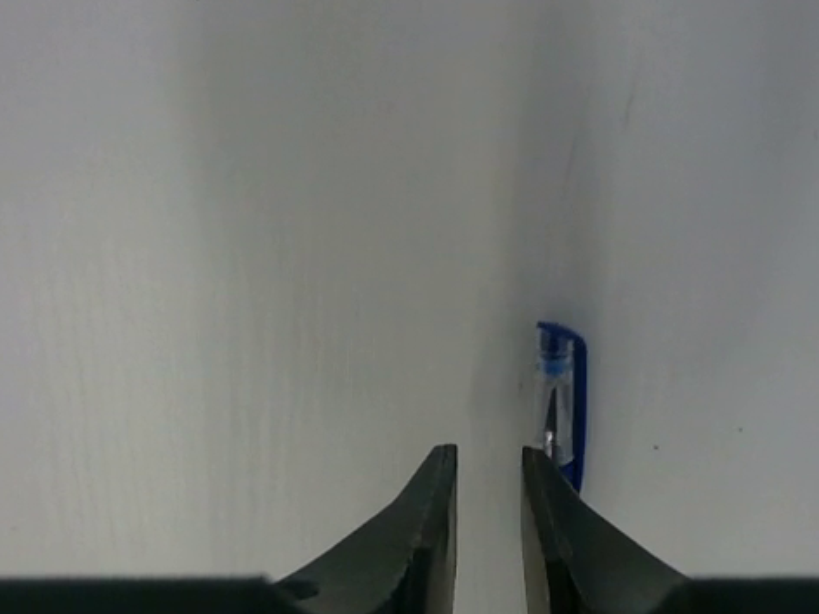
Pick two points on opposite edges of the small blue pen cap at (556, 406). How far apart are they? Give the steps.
Actual span ≈ 1.2 cm
Edges: (537, 406), (585, 406)
Span in pixels = 585 - 537 = 48 px
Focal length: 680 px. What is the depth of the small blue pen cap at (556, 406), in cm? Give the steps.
Depth = focal length × actual span / span in pixels = 680 × 1.2 / 48 = 17.0 cm
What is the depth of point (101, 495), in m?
0.160
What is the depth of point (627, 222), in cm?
15.5
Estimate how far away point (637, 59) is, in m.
0.142
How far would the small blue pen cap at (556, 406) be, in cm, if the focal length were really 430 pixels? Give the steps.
Depth = focal length × actual span / span in pixels = 430 × 1.2 / 48 = 10.8 cm
